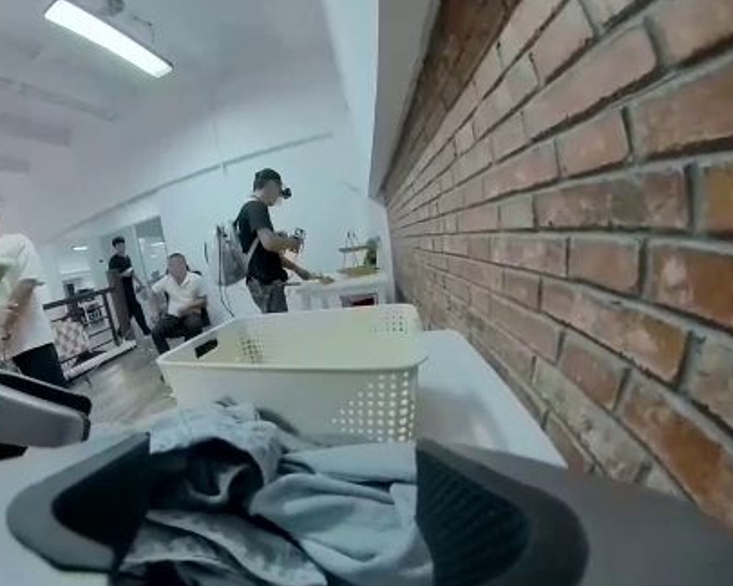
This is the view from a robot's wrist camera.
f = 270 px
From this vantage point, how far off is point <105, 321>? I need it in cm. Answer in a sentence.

From the viewpoint of this photo, point <105, 321> is 268.3 cm away.

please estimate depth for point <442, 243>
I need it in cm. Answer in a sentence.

The camera sees point <442, 243> at a depth of 92.0 cm.

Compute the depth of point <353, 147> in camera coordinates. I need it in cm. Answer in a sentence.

Seen from the camera, point <353, 147> lies at a depth of 264.5 cm.

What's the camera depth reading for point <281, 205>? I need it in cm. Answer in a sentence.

From the viewpoint of this photo, point <281, 205> is 270.8 cm away.

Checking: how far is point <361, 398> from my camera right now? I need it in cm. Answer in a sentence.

The depth at point <361, 398> is 26.7 cm.

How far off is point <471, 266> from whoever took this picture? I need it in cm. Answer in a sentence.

In this image, the depth of point <471, 266> is roughly 68.9 cm.

